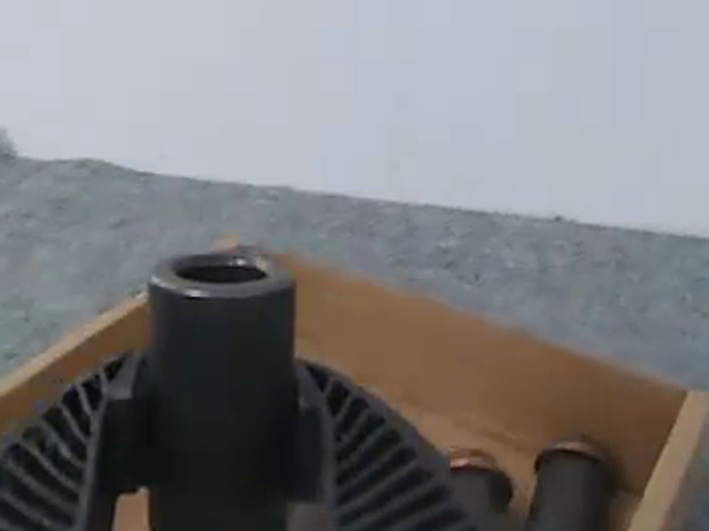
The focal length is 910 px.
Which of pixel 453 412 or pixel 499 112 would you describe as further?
pixel 499 112

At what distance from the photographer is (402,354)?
0.899 ft

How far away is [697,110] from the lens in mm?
350

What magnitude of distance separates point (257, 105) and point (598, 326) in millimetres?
178

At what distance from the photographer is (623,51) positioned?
346 millimetres

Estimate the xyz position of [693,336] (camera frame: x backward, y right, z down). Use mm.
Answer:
(-317, 112, 23)

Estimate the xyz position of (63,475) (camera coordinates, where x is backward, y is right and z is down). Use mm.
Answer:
(-96, -31, 22)

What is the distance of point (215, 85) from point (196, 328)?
31.7 cm

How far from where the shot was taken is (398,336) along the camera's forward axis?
10.70 inches

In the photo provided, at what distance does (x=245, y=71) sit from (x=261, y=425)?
1.009 ft

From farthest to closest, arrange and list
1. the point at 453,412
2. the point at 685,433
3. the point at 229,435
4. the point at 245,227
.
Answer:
the point at 245,227 → the point at 453,412 → the point at 685,433 → the point at 229,435

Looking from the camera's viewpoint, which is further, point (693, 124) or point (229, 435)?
point (693, 124)

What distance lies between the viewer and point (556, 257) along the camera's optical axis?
362mm

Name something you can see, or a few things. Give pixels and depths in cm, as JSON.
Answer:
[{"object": "upright black sleeve", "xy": [221, 354], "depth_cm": 10.9}]

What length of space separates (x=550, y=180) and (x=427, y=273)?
7.1 centimetres

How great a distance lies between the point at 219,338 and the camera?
108 millimetres

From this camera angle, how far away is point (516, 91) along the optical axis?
0.37 m

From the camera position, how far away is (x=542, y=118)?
369 millimetres
